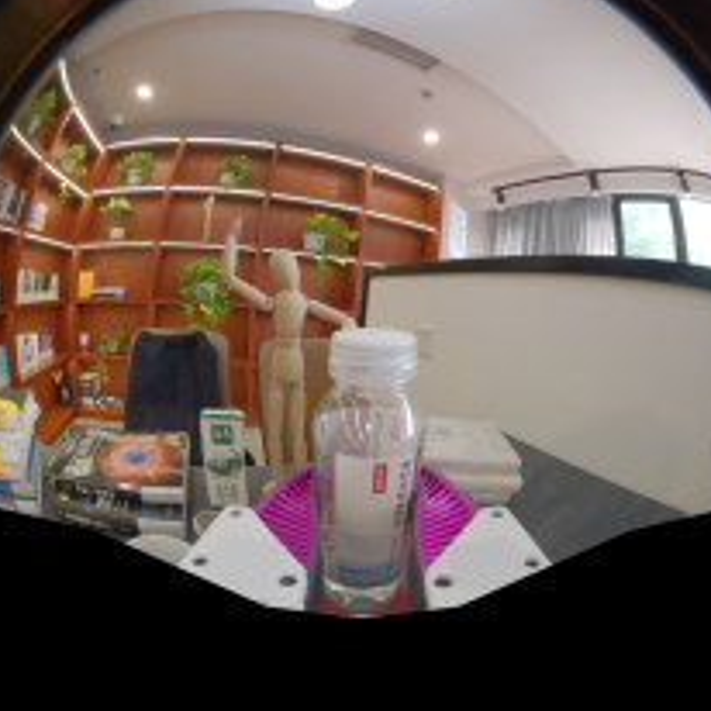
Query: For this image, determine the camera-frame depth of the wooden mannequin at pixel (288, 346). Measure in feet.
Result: 1ft
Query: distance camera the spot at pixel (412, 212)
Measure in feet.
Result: 9ft
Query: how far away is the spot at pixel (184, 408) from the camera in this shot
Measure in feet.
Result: 3ft
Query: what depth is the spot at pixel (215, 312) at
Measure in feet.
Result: 6ft
